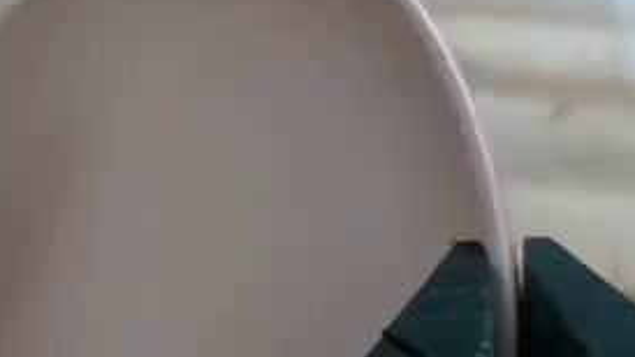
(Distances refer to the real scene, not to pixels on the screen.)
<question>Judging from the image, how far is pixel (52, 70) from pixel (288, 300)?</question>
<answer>I'd say 3.5 inches.</answer>
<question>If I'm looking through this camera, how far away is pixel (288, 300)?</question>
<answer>That's 5.8 inches.</answer>
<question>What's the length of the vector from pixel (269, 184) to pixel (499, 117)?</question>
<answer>About 7.8 inches.</answer>
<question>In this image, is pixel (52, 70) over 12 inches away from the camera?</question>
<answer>no</answer>
